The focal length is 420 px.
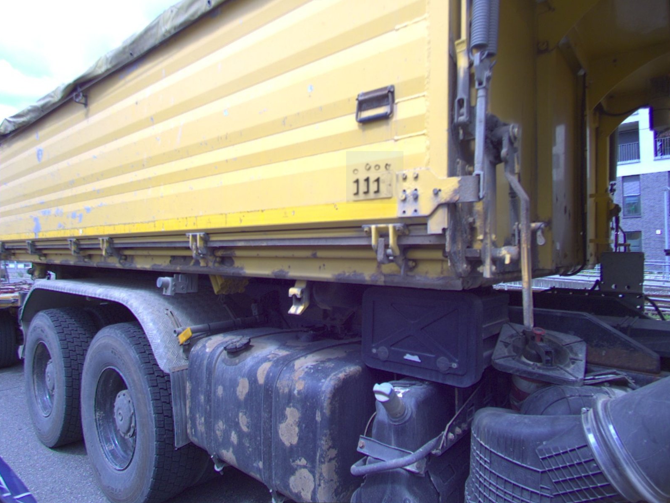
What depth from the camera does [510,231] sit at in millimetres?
1042

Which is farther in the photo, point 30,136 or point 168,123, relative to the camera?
point 30,136

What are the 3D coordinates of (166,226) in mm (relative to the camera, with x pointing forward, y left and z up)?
(2109, 865, 125)

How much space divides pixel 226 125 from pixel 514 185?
1046 mm

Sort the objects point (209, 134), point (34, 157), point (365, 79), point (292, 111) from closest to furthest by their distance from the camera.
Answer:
point (365, 79), point (292, 111), point (209, 134), point (34, 157)

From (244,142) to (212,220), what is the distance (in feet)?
1.47

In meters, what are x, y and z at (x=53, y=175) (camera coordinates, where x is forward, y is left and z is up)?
(2.86, 1.98, 0.51)

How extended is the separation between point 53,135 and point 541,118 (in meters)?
3.09

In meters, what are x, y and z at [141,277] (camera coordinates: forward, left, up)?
(3.08, 1.45, -0.19)

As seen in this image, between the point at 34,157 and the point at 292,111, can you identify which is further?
the point at 34,157

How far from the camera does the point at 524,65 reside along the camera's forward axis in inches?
49.5

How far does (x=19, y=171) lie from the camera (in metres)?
3.46

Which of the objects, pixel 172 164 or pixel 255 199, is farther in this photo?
pixel 255 199

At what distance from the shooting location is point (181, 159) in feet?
5.30

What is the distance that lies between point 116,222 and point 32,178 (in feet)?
5.02

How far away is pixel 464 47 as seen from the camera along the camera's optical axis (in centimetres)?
107

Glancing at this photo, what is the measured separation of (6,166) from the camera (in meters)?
3.66

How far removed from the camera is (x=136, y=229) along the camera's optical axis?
233 centimetres

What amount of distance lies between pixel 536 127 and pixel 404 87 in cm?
41

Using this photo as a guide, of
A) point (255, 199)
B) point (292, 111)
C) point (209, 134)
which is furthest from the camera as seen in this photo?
point (255, 199)

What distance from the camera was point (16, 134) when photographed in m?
3.47

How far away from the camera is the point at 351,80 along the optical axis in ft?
4.29

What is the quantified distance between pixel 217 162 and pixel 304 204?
476mm
